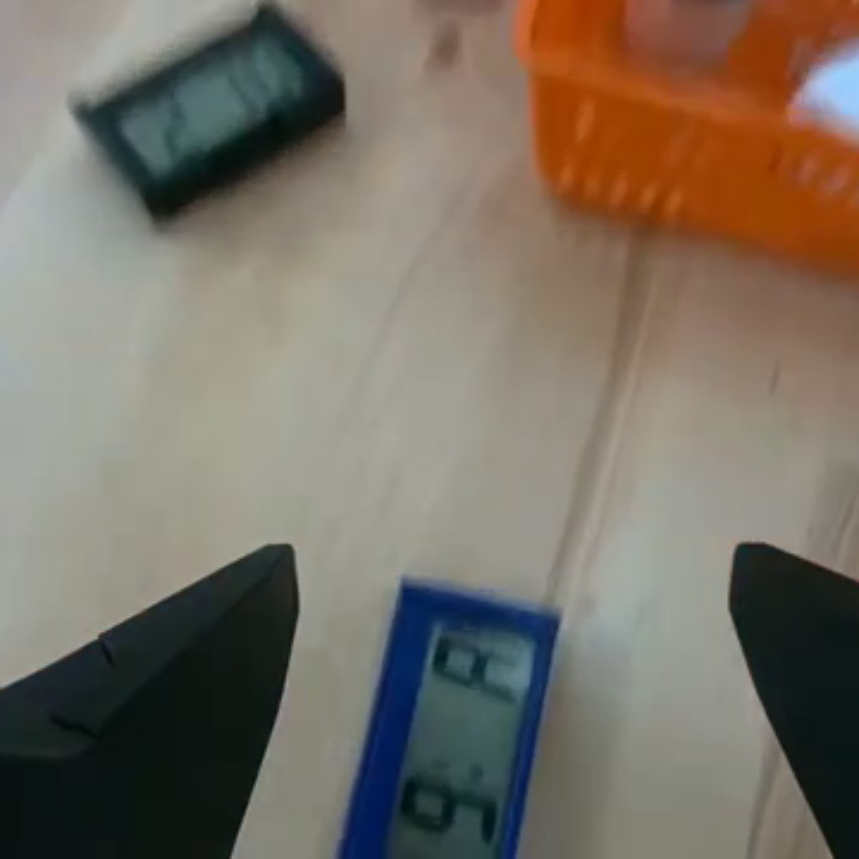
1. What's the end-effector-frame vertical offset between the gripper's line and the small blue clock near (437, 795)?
Down: 65 mm
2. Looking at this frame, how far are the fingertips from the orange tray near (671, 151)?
110 mm
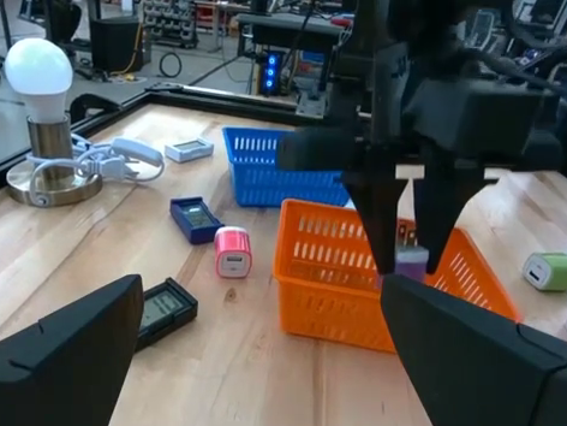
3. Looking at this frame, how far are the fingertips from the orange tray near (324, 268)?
237 mm
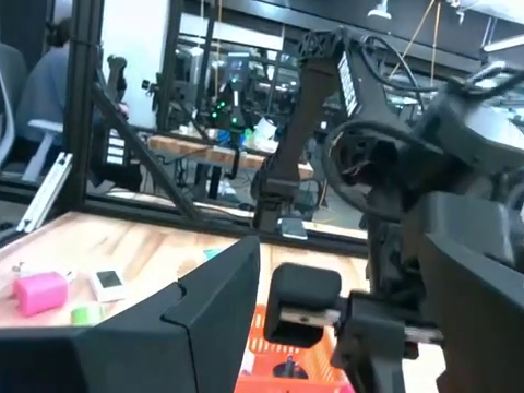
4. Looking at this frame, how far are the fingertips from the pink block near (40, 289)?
409 mm
